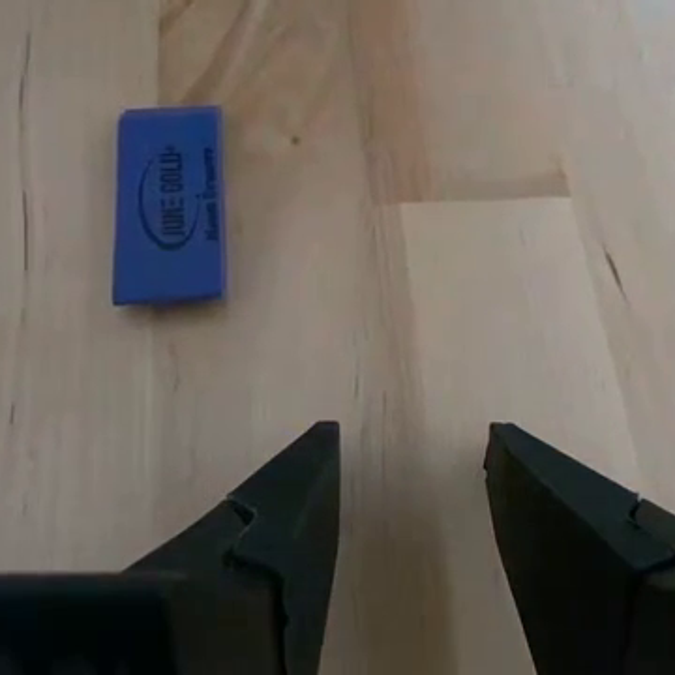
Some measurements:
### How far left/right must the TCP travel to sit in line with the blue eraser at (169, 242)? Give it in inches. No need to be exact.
2 left

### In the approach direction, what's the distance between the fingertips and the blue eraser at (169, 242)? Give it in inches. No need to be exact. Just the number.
1

